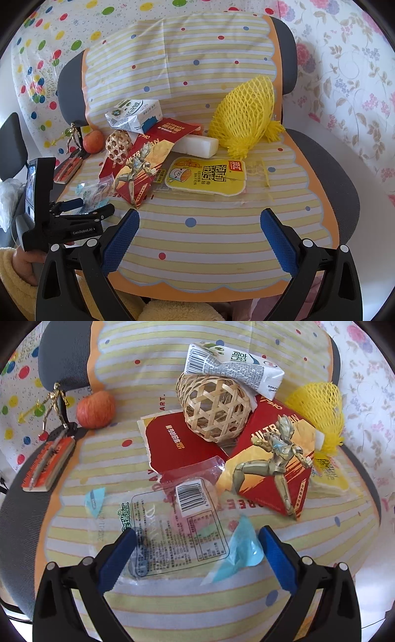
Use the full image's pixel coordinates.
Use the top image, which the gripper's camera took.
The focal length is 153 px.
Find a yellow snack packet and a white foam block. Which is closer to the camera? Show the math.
Yellow snack packet: pixel (207, 176), depth ≈ 23.5 cm
White foam block: pixel (195, 146), depth ≈ 25.9 cm
Depths: 23.5 < 25.9
Answer: yellow snack packet
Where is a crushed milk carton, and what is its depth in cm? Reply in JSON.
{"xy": [133, 115], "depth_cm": 23.5}
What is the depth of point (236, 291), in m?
0.139
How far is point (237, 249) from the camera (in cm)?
16.4
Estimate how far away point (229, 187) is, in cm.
22.0
